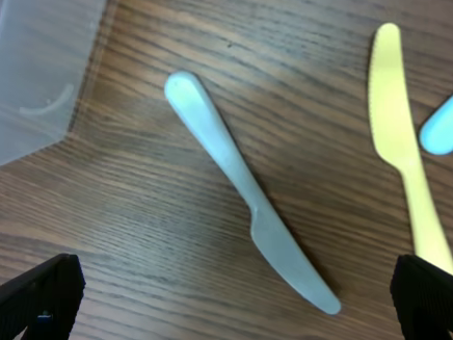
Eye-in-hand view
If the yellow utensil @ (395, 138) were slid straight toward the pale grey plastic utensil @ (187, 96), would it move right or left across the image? left
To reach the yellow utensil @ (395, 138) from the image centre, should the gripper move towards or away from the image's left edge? away from
